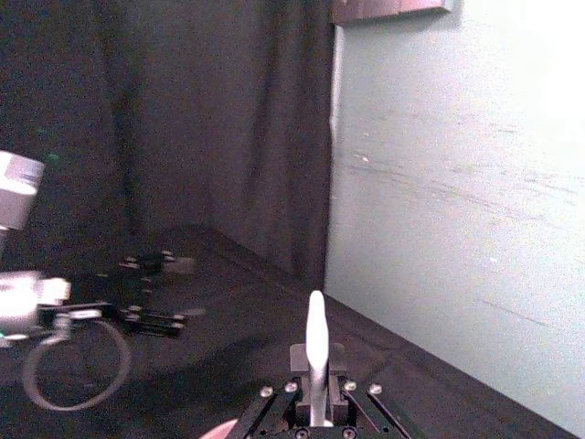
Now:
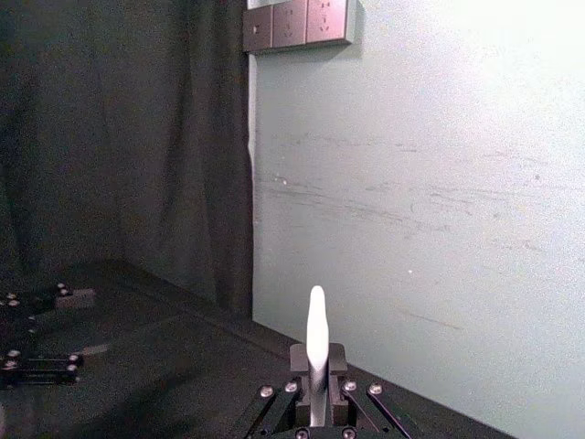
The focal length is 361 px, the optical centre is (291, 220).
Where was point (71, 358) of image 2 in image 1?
[175, 316]
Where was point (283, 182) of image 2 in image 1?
[364, 159]
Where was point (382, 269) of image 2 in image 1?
[462, 254]
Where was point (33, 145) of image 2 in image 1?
[139, 120]
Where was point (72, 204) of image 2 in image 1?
[169, 173]
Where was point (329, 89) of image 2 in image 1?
[420, 62]
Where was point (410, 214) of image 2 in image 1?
[500, 200]
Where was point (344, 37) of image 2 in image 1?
[441, 5]
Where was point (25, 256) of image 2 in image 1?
[131, 217]
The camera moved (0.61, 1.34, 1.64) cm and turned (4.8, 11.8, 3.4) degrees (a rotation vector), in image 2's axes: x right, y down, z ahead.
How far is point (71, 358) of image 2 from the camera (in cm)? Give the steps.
Same point in image 1: (175, 316)
Lens distortion: small
Without the rotation = (175, 316) rotated by (-4.8, -11.8, -3.4) degrees = (89, 370)
Disparity in x = 89 - 71 = 18 px
Pixels from centre = 89 - 291 = -202 px
Depth = (focal length * move right - pixels from centre * move ahead) / disparity = (361 * 0.61 - (-202) * 1.64) / 18 = (220.21 - (-331.28)) / 18 = 551.49 / 18 = 30.6 cm
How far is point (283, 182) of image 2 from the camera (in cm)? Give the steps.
Same point in image 1: (364, 159)
Lens distortion: small
Without the rotation = (364, 159) rotated by (-4.8, -11.8, -3.4) degrees = (286, 189)
Disparity in y = 189 - 182 = 7 px, too small to triangulate
Estimated depth ~ 87.5 cm
